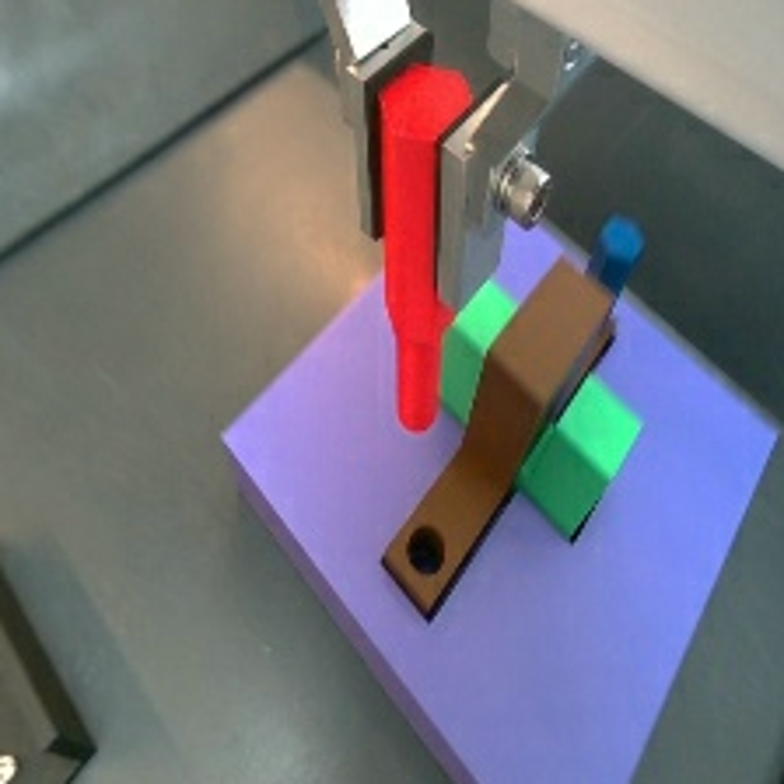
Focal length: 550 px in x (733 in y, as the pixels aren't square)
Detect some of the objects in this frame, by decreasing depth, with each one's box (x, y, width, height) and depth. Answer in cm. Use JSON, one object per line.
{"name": "green block", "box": [441, 280, 199, 259], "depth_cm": 25.4}
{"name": "brown bracket", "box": [382, 259, 230, 361], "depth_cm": 23.8}

